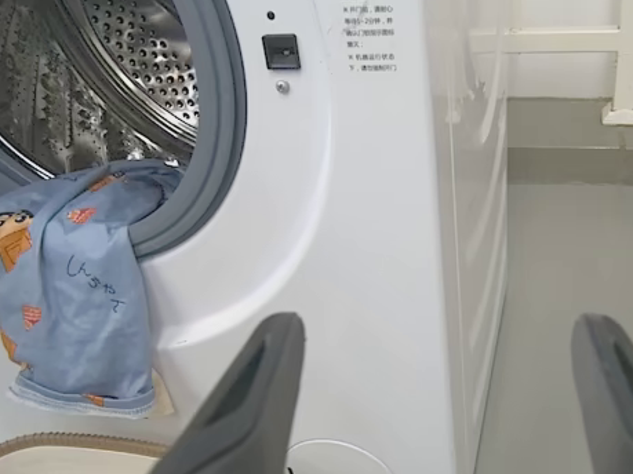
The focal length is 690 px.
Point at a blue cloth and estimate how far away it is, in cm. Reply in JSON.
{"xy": [69, 291], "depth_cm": 51.0}
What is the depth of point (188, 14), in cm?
40.4
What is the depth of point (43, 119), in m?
0.646
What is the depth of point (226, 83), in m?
0.424
